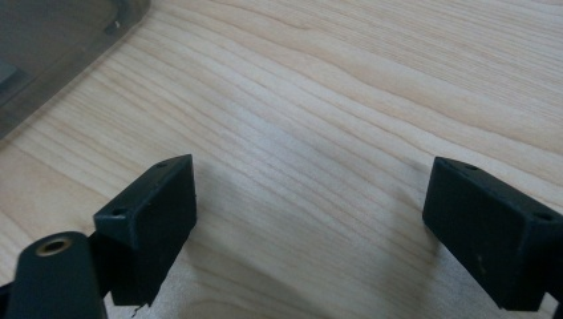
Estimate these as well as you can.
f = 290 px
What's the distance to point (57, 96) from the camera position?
About 12.7 cm.
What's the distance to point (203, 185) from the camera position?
About 10.7 cm.
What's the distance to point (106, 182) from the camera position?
About 10.8 cm.
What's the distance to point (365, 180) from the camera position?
About 10.8 cm.
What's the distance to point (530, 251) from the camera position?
About 5.8 cm.
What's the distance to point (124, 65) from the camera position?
About 13.5 cm.
